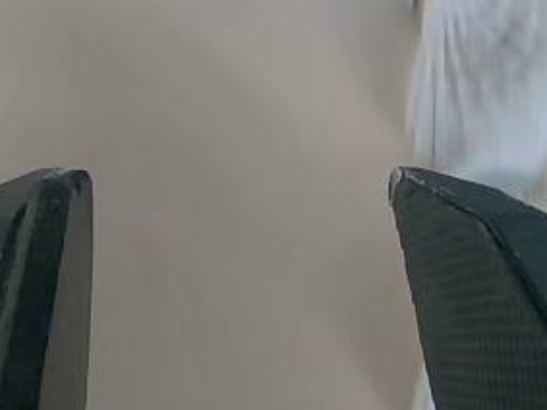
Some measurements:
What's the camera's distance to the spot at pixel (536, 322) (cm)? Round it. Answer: 7
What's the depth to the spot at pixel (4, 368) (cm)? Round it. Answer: 6
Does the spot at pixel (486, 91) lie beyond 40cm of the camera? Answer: no
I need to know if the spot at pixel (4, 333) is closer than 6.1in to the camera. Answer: yes
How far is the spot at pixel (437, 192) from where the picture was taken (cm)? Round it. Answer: 9
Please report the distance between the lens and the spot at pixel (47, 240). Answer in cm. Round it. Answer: 7
